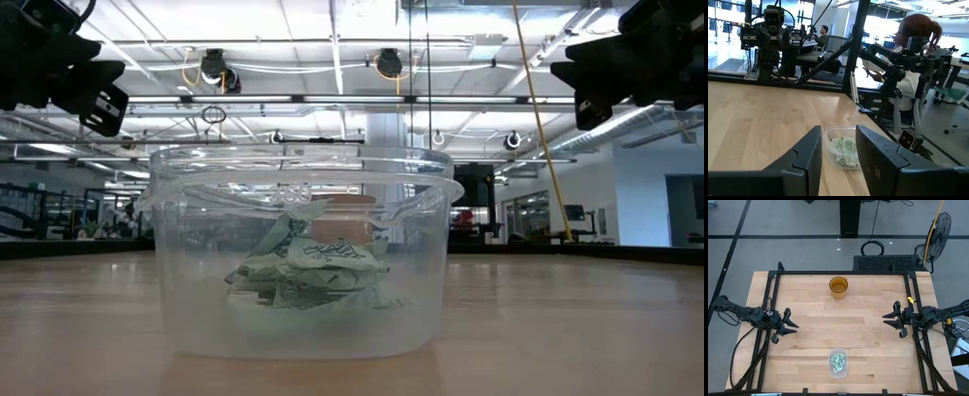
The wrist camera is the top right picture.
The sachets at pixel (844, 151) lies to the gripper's right.
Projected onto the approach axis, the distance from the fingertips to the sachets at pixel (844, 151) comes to 224 millimeters.
